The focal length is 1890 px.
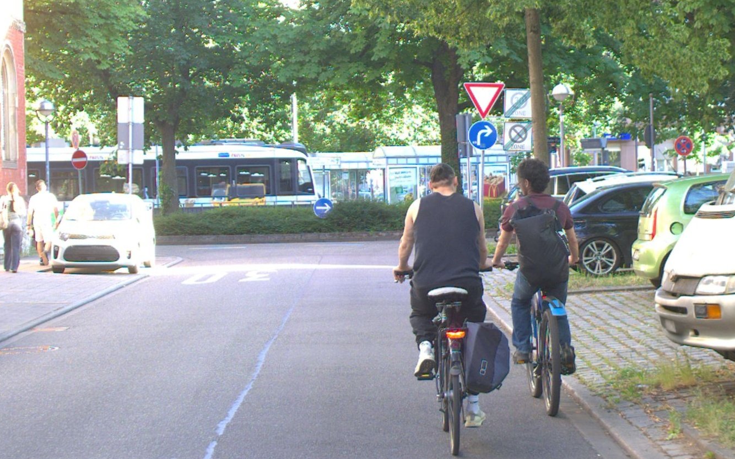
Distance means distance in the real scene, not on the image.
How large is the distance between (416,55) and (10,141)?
18.7m

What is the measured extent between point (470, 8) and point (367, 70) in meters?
25.5

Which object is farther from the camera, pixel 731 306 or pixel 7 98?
pixel 7 98

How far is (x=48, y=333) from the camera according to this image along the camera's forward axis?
21631 mm

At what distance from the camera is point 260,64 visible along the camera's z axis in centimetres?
5583

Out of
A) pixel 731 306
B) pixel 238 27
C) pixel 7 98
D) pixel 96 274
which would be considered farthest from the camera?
pixel 238 27

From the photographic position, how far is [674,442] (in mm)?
11456

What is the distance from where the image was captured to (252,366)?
16.5m

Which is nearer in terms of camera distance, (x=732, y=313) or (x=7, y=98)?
(x=732, y=313)

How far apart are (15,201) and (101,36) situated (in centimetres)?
1417

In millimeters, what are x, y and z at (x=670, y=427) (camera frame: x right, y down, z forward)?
(1923, 1254, 11972)

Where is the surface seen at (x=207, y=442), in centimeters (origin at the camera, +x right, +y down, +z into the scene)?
(-100, 133, 1187)

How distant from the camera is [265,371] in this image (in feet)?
52.9

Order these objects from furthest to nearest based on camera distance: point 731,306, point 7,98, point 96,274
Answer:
point 7,98
point 96,274
point 731,306

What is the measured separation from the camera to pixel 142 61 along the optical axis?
59.1 m

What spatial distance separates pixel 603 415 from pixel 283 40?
136 ft

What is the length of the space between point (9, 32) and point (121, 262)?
7916 millimetres

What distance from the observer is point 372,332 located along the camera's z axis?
20.1 metres

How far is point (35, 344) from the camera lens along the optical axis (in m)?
20.1

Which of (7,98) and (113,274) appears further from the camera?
(7,98)

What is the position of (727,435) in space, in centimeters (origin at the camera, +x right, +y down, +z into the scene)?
(209, 118, 1092)

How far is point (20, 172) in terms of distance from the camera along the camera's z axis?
4100cm

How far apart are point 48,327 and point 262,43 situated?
34.2m
